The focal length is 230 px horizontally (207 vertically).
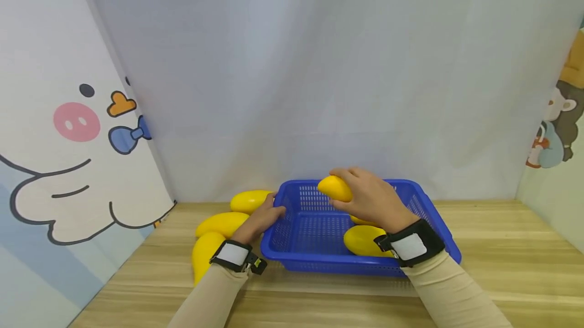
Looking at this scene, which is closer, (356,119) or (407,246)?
(407,246)

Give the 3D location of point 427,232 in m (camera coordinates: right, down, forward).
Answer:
(0.191, 0.109, 0.337)

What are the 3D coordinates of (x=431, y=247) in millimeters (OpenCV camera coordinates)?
(190, 129, 328)

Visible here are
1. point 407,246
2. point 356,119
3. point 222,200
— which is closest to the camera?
point 407,246

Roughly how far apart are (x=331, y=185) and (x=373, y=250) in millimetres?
165

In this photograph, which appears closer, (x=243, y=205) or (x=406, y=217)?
(x=406, y=217)

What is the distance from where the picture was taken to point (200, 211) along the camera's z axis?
735 mm

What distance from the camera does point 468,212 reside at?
0.599m

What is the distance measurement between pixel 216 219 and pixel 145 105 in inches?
15.29

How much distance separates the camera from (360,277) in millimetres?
473

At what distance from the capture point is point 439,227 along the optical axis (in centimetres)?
44.5

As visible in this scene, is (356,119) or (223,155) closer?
(356,119)

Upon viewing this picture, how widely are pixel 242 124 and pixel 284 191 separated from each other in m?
0.238

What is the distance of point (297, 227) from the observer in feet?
1.995

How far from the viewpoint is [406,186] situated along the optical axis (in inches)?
22.71

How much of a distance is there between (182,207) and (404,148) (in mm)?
693

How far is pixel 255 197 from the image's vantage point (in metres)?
0.692

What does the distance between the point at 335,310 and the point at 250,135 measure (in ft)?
1.633

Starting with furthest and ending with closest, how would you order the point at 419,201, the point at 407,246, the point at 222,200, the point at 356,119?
the point at 222,200 > the point at 356,119 > the point at 419,201 > the point at 407,246

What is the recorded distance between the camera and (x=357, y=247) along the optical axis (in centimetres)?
47.0

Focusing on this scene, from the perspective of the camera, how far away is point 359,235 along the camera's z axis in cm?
47.9

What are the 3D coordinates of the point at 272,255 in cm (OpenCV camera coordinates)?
(-4.2, 18.3, 42.2)

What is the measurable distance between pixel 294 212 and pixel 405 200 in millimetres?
289
